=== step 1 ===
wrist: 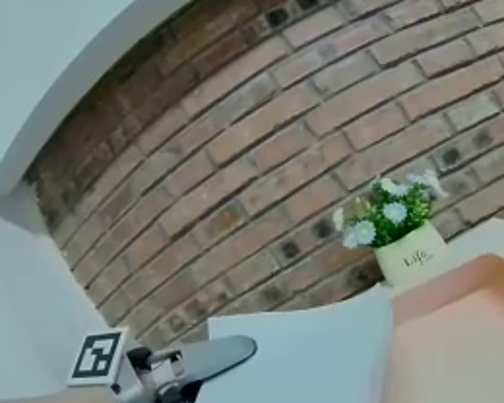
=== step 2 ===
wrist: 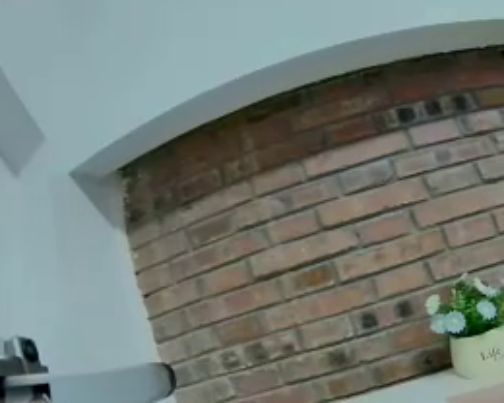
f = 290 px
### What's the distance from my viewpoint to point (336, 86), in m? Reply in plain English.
Maybe 0.677 meters.

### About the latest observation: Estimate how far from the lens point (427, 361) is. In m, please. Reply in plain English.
It's roughly 0.446 meters from the lens.

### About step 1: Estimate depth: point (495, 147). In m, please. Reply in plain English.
0.450 meters.

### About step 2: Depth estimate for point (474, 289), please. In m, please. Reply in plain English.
About 0.386 meters from the camera.

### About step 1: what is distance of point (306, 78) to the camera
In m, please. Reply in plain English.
Depth: 0.567 meters.

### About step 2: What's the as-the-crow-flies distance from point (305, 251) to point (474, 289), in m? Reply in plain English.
0.346 meters

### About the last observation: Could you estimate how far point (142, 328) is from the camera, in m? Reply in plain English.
Maybe 0.692 meters.

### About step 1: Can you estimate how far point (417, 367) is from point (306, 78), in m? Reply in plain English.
It comes to 0.530 meters.

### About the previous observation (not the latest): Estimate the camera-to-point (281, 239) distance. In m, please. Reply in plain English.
0.583 meters.

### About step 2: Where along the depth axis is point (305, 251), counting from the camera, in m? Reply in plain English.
0.605 meters.

